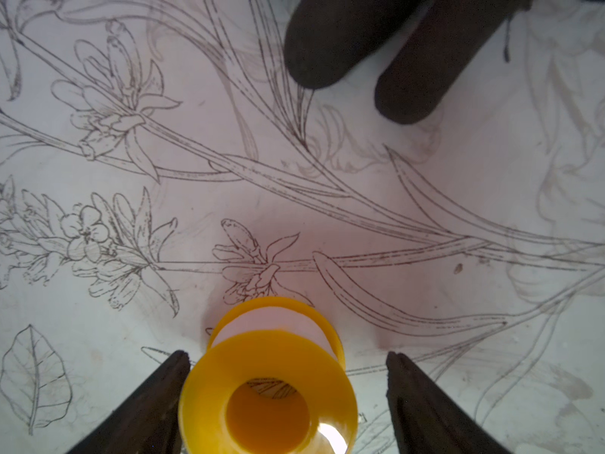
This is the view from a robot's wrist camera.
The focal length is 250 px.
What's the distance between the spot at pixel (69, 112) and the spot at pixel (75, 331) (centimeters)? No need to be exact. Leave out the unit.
9
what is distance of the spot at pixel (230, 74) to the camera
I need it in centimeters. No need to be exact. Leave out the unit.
9
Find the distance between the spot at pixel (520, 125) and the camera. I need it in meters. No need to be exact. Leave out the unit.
0.09
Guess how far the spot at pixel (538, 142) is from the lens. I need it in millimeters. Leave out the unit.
96
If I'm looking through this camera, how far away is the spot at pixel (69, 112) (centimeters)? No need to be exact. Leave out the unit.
9
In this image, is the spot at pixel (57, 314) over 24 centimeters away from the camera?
no
